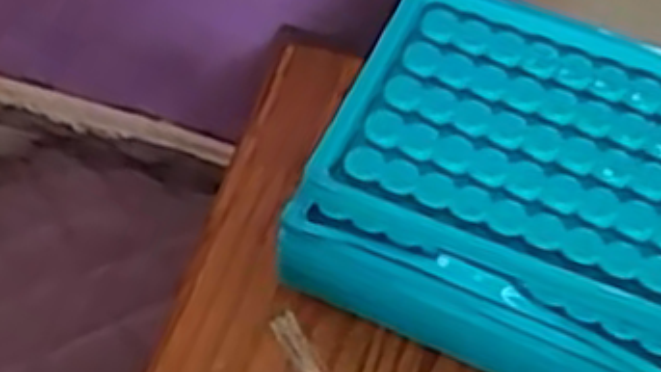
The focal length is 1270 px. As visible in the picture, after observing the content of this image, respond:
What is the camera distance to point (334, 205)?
1.262 feet

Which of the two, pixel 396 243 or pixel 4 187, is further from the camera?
pixel 4 187

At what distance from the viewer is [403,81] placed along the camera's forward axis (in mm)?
410

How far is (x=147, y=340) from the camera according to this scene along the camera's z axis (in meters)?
0.510

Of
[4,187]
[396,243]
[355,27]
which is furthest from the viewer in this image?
[4,187]

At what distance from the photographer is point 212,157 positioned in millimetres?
564

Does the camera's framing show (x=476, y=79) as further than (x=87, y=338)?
No

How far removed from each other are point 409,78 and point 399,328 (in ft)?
0.266

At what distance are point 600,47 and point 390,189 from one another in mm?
92

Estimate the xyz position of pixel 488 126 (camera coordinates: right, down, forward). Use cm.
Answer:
(5.0, -1.9, 40.1)

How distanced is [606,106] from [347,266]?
0.322ft

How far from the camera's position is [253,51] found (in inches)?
20.36

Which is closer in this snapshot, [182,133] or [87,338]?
[87,338]

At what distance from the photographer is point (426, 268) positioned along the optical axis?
387 millimetres

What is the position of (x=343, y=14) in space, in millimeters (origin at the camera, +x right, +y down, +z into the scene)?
(5, -67, 494)

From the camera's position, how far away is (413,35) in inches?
16.70

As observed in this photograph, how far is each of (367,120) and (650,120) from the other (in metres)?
0.090

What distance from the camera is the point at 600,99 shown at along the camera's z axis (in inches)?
16.20

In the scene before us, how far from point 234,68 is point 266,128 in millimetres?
67

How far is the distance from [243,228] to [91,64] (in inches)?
5.63

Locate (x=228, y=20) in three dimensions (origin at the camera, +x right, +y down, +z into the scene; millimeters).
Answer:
(-41, -67, 510)

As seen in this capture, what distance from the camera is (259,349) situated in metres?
0.408

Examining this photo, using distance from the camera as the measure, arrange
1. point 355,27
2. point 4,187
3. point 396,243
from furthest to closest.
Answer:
point 4,187 > point 355,27 > point 396,243
